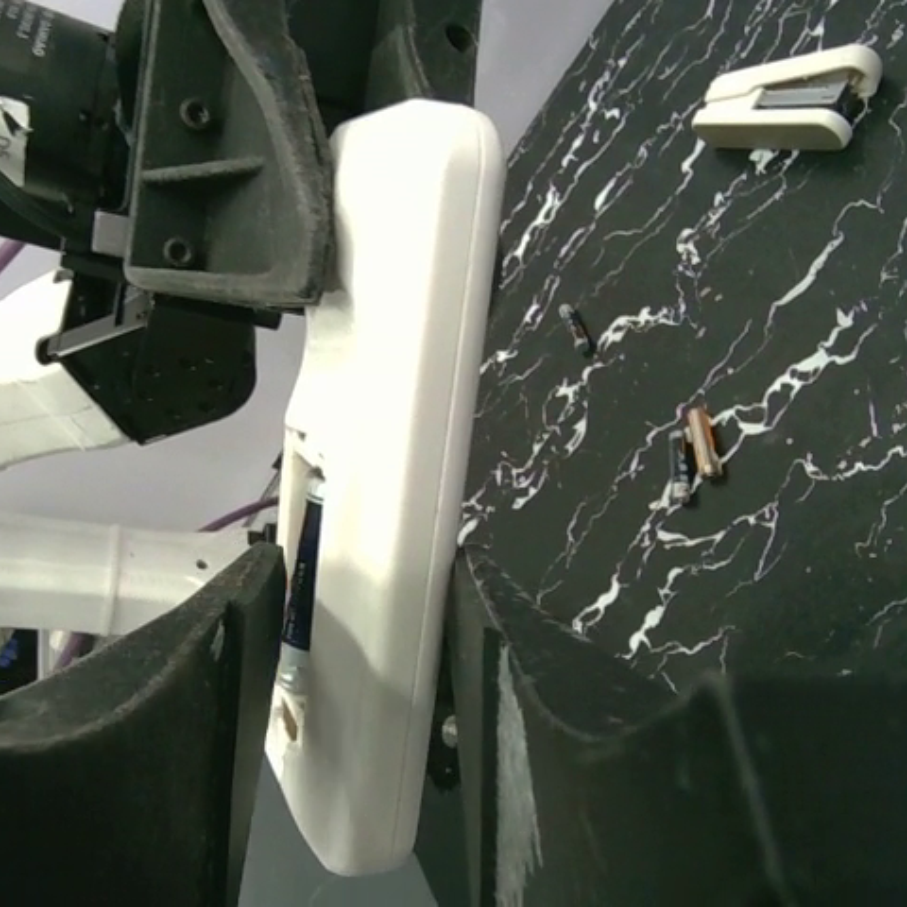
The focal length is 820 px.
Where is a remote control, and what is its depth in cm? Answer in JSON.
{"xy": [397, 378], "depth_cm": 12.3}
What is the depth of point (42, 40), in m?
0.236
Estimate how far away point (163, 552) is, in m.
0.467
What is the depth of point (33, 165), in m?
0.244
